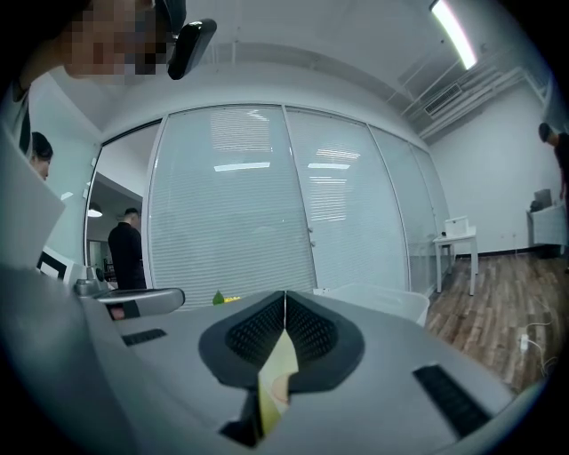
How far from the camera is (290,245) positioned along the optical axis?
2.645 ft

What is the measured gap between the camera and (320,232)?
2.794 ft

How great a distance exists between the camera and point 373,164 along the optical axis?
3.489 ft

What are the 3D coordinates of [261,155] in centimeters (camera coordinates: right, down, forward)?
(-15.4, -48.8, 85.8)

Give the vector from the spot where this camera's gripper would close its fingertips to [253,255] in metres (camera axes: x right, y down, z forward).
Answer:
(-0.168, 0.121, 0.650)

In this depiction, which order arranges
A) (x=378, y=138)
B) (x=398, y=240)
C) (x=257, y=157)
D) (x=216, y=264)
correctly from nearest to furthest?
1. (x=216, y=264)
2. (x=257, y=157)
3. (x=398, y=240)
4. (x=378, y=138)

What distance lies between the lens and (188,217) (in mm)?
709

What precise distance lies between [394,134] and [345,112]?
2.620ft

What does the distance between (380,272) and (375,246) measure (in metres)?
0.216

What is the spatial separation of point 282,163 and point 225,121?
1.961 feet

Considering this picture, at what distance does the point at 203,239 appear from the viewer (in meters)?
0.711

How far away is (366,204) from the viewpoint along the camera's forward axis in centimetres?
96.6

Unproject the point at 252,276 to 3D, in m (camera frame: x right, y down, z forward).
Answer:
(-0.185, 0.298, 0.737)

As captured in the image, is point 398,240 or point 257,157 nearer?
point 257,157

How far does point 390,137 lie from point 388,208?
106.3 cm

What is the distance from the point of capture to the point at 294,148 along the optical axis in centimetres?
91.5

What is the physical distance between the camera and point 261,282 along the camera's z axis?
0.742m

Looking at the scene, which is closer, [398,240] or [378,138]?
[398,240]

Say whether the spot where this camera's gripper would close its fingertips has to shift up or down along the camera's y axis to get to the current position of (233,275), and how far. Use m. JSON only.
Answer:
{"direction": "down", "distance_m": 0.237}

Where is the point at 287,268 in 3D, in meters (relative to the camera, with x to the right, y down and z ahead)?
(0.021, 0.261, 0.782)

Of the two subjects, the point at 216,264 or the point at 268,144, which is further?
the point at 268,144

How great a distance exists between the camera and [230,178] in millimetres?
794

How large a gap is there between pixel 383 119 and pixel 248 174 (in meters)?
1.951

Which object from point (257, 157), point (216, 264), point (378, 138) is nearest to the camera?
point (216, 264)

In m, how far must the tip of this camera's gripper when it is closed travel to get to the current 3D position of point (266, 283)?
0.709

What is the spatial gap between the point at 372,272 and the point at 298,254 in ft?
2.068

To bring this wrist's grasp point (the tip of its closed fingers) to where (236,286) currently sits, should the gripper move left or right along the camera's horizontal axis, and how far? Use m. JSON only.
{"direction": "left", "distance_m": 0.270}
